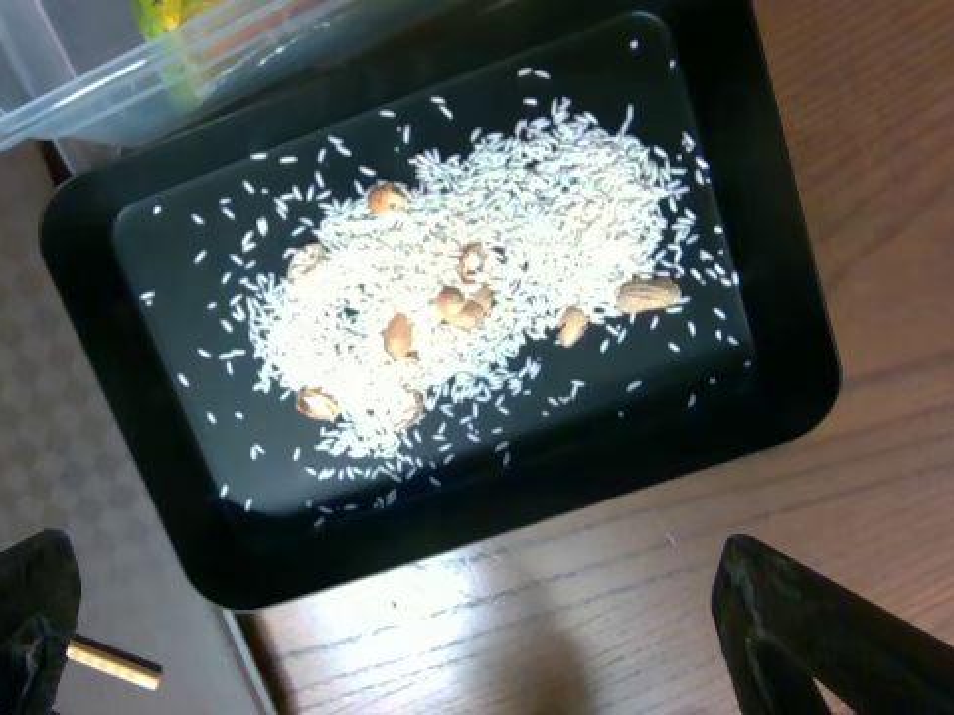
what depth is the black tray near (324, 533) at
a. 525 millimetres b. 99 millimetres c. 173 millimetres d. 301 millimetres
d
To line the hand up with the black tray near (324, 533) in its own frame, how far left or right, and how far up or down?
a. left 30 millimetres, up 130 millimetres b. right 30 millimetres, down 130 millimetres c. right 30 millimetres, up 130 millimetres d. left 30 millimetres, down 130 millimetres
d
